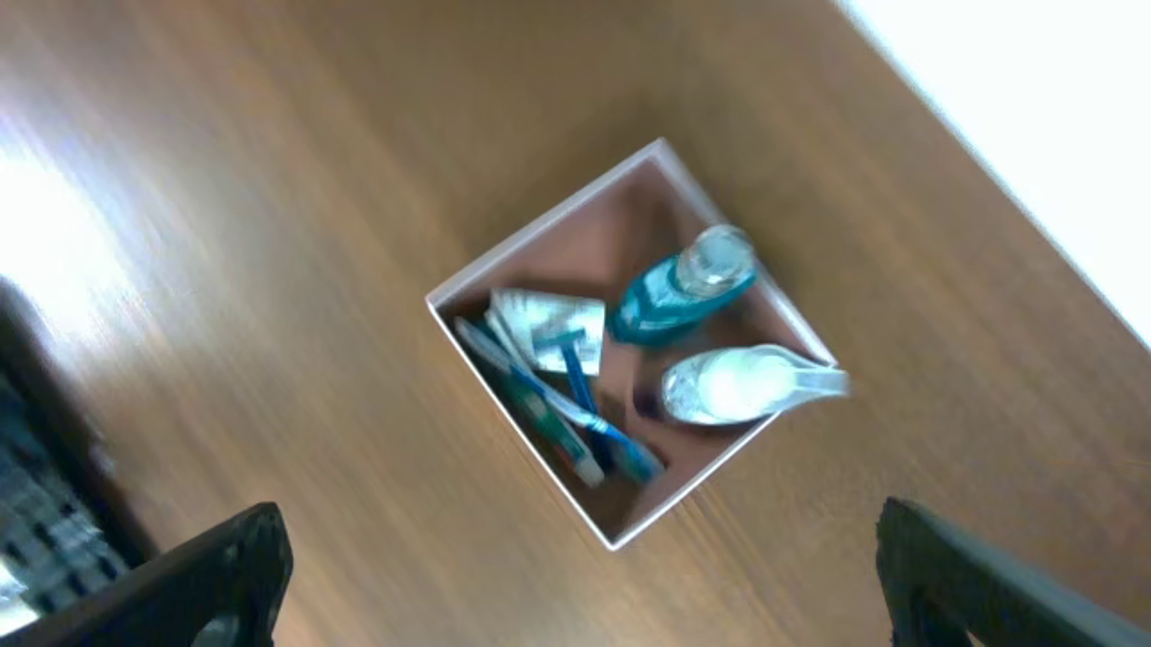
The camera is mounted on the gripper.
(1) I'm curious how wide the small white bottle @ (731, 381) is. Answer in centimetres.
Solution: 4
(2) Straight-line distance, the container @ (538, 234) to the teal bottle @ (675, 286) (centimetres)?
Solution: 10
(3) What size is the small white bottle @ (731, 381) along its longest edge (centimetres)?
Solution: 11
(4) Can you estimate how far the green-and-white packet @ (547, 324) is from the small white bottle @ (731, 381) (centimetres)?
Solution: 15
(5) Say the depth of the small white bottle @ (731, 381). Answer in centimetres.
Solution: 34
